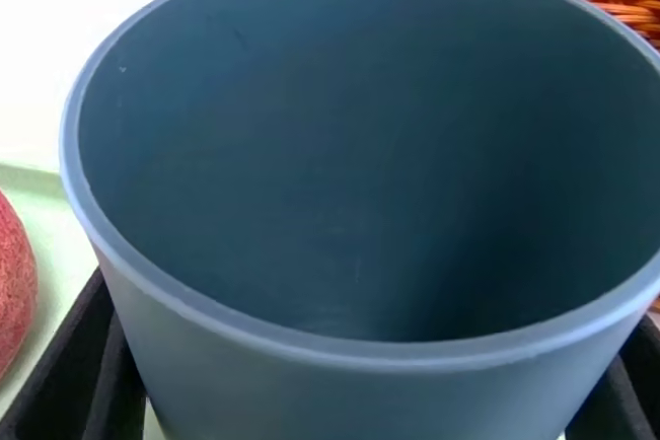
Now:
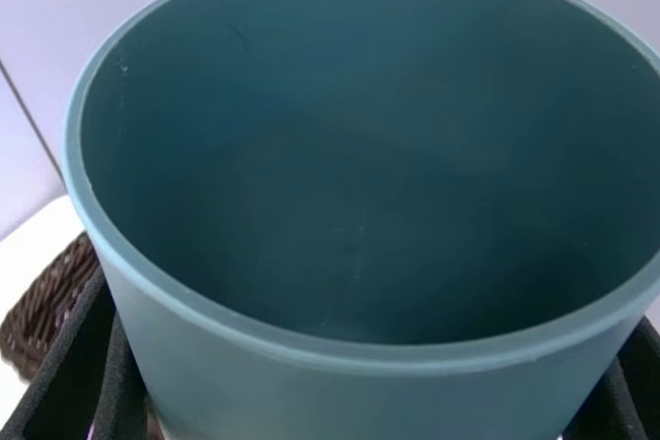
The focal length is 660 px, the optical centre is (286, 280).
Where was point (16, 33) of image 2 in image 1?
out of view
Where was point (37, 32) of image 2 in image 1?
out of view
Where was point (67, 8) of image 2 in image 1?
out of view
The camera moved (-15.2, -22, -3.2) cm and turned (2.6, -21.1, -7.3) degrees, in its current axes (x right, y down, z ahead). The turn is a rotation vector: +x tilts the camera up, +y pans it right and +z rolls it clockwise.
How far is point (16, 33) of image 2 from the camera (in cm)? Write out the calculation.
Match in image 1: out of view, so can't triangulate
Estimated depth ≈ 54.4 cm
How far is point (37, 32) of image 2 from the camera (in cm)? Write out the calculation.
Match in image 1: out of view, so can't triangulate
Estimated depth ≈ 52.5 cm
